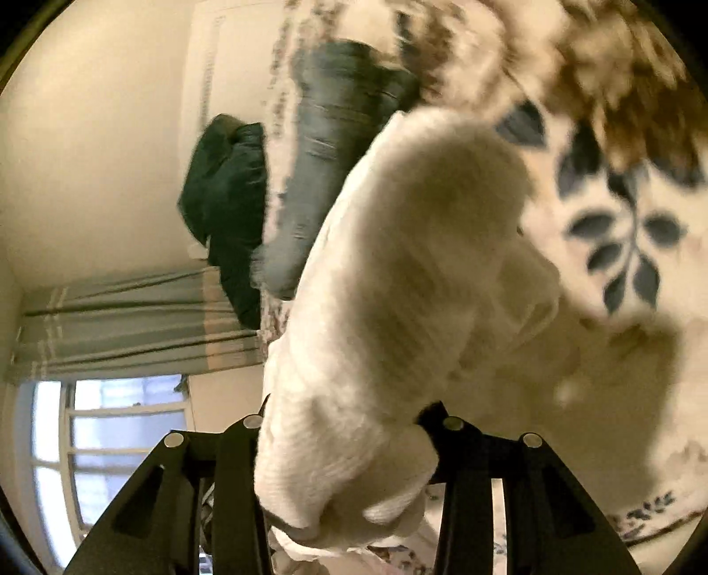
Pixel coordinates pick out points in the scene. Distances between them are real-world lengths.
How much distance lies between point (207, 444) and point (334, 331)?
0.063 m

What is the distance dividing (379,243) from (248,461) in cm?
6.9

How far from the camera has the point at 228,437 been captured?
73 mm

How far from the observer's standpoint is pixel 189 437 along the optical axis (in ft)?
0.237

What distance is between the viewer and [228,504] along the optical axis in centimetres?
4.8

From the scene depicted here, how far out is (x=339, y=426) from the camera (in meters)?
0.059

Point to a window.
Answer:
[111,442]

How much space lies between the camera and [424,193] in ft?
0.177

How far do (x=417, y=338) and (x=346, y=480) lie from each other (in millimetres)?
44

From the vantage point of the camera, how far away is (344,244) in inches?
2.21

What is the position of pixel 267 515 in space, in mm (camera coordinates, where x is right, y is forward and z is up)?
(-24, 55, -59)

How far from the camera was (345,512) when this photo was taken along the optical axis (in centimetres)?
6.6

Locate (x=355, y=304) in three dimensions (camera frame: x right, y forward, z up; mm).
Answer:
(0, 56, -1)

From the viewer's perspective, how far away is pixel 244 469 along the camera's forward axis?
61 mm

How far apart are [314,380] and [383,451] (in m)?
0.030
